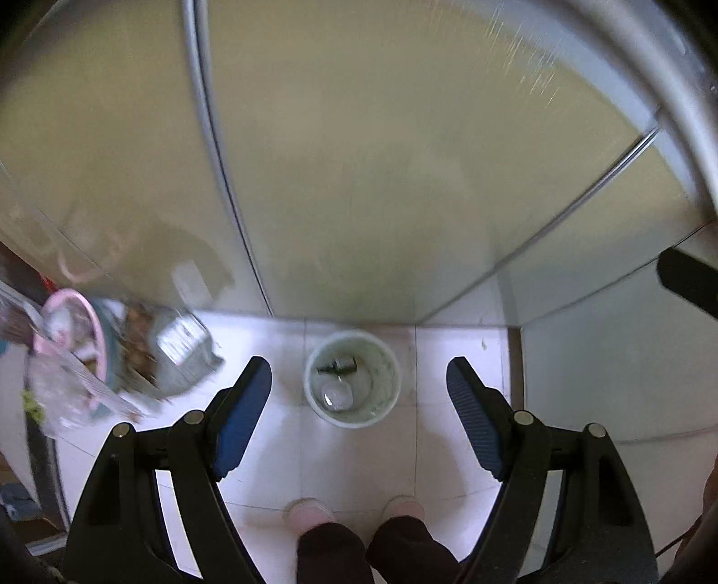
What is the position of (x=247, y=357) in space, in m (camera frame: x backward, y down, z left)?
(-0.608, 0.154, 0.261)

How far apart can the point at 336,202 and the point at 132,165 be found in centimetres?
19.3

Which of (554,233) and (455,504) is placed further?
(455,504)

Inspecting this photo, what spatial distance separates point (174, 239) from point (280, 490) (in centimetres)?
57.6

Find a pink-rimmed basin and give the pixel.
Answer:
(81,341)

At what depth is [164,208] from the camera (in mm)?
226

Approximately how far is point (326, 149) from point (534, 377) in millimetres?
724

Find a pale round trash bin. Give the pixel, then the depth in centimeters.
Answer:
[352,379], 60.5 centimeters

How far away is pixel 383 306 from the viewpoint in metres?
0.531

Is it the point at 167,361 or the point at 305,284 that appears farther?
the point at 167,361

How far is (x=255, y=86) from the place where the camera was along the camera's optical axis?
4.85 inches

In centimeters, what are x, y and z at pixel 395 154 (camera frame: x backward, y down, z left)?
(-18.2, -9.9, -2.6)

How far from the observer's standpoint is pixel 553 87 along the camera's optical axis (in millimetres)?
105

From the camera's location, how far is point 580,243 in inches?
10.93

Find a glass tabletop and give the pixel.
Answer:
(359,155)

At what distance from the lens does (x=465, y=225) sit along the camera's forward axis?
26.5 centimetres

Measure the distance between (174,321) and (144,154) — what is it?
1.614 ft

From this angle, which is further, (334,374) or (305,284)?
(334,374)

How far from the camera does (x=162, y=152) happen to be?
15.8cm

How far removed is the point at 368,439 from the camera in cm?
59.4
